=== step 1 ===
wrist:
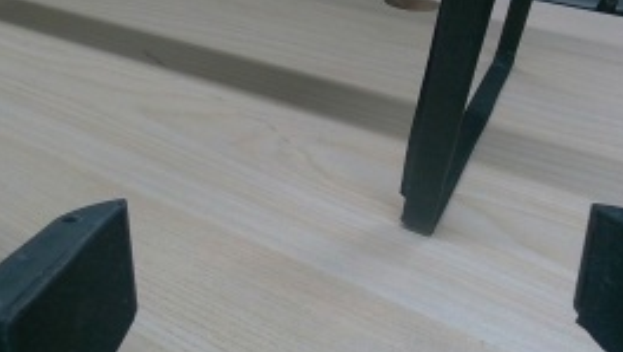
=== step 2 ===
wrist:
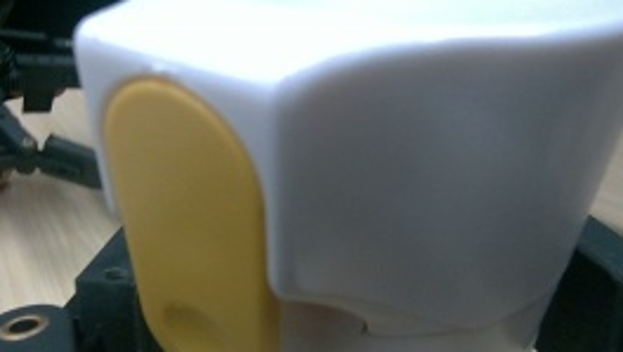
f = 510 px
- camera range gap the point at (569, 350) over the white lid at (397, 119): 1.4 in
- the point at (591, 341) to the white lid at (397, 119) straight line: 2.1 in
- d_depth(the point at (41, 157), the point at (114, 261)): 8.5 in
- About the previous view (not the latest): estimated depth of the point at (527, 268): 3.1 in
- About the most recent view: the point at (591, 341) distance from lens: 2.9 in
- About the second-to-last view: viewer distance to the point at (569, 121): 4.8 in
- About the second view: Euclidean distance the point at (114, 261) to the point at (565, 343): 2.8 in
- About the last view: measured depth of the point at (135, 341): 2.8 in
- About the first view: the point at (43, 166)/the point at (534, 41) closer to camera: the point at (43, 166)
